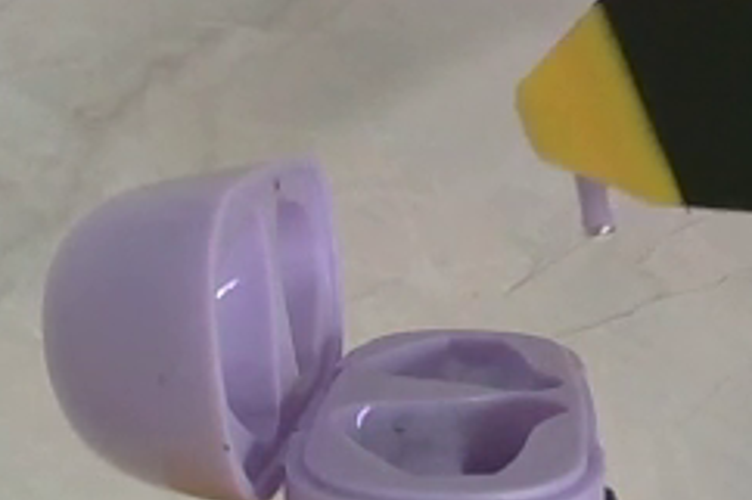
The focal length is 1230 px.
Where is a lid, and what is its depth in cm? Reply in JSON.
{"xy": [191, 299], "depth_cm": 7.7}
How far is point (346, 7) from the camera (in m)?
0.38
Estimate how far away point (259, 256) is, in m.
0.09
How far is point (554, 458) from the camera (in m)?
0.07
